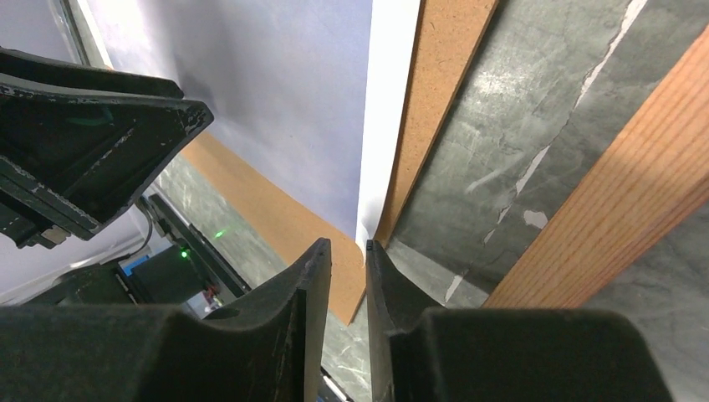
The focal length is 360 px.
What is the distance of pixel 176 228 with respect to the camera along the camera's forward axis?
0.409m

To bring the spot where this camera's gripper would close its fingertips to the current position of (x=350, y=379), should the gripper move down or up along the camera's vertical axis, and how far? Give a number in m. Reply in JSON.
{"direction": "down", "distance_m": 0.122}

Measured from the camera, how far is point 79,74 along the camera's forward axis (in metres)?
0.187

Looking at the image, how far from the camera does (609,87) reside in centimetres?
7.9

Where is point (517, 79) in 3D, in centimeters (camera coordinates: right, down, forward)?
(3.9, -3.0, 9.1)

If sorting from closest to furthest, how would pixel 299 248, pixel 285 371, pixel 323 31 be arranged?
pixel 285 371 < pixel 323 31 < pixel 299 248

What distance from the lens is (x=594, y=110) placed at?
3.25 inches

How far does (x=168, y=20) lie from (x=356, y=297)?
0.180m

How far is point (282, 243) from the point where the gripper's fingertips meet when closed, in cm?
9.9

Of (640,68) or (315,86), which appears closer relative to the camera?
(640,68)

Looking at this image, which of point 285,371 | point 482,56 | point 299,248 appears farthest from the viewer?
point 299,248

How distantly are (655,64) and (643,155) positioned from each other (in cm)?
2.2

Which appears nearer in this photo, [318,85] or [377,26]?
[377,26]

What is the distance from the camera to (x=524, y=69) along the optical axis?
89 millimetres

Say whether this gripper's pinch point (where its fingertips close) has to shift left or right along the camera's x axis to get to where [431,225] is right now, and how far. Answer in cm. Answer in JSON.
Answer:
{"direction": "right", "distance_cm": 3.2}

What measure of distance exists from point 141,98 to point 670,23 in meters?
0.191

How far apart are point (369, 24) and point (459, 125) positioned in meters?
0.040

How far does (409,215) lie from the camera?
0.143 m

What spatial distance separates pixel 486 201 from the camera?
0.377 feet

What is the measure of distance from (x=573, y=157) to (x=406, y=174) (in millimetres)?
53

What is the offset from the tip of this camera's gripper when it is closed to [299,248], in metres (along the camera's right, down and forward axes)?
(-0.032, 0.011, 0.072)

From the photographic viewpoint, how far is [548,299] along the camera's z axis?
92 millimetres

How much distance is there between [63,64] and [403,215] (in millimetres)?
189

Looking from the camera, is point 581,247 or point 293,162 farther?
point 293,162

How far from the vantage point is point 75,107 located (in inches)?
5.99

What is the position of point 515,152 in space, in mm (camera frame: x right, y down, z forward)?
(43, -13, 101)

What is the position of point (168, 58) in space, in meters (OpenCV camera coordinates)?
(-0.115, -0.084, 0.215)
